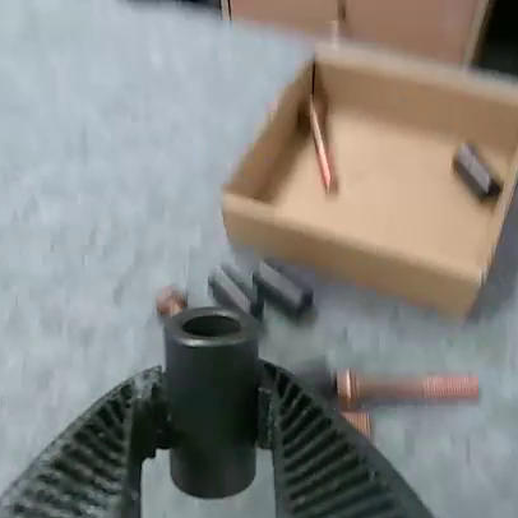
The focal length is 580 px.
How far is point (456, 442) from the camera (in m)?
0.286
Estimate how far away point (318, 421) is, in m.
0.109
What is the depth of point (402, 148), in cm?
39.7
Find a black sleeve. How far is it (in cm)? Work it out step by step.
Position in the image: (212, 422)
Edge pixels: (211, 306), (211, 498)
Apparent size = 498 - 306 = 192 px
Physical size ~ 4.2 cm
Distance = focal length * physical size / apparent size = 580 * 4.2 / 192 = 12.7 cm
